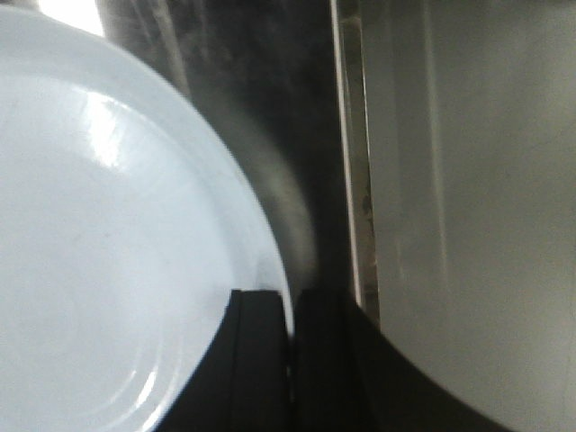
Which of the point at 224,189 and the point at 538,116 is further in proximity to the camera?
the point at 538,116

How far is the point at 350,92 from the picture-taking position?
0.152 meters

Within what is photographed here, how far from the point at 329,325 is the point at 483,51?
872 millimetres

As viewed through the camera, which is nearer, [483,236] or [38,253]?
[38,253]

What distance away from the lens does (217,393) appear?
0.076 metres

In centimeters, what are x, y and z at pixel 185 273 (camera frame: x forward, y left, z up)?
(13.8, 3.1, -2.2)

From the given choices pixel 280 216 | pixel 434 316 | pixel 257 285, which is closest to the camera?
pixel 257 285

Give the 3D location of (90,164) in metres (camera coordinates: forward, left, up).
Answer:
(0.137, 0.060, 0.011)

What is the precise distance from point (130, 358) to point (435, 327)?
884 millimetres

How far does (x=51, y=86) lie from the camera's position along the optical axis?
0.446ft

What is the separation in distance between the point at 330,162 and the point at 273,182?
0.020 meters

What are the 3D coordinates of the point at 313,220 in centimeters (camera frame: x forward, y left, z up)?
(15.1, -0.9, -0.6)

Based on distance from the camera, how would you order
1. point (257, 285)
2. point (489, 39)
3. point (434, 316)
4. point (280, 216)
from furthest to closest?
point (434, 316)
point (489, 39)
point (280, 216)
point (257, 285)

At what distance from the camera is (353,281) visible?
0.505 ft

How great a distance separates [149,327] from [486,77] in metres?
0.855

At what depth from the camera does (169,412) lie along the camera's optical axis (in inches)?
2.85

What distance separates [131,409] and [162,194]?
0.069m

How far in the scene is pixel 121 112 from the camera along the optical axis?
0.135 m

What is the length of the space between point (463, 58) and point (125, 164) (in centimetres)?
83.6

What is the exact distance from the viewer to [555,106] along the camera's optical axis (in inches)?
32.57

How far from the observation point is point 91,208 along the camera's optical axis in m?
0.138

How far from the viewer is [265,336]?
94mm

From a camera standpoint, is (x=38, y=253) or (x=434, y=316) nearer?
(x=38, y=253)
